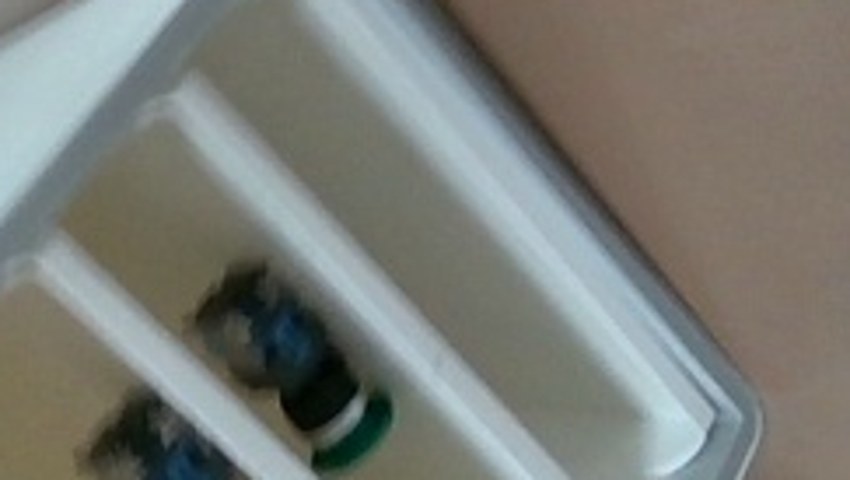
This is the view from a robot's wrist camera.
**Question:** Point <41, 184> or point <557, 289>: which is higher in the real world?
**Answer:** Point <41, 184>

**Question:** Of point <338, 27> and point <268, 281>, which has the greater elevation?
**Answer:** Point <268, 281>

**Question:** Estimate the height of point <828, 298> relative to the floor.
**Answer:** 0 mm

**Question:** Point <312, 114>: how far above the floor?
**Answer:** 44 mm

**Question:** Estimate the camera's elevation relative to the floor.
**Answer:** 282 mm

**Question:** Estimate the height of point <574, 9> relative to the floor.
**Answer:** 0 mm

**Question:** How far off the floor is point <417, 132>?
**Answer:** 26 mm

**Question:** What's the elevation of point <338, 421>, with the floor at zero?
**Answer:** 109 mm

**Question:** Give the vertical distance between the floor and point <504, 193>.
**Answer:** 22 mm

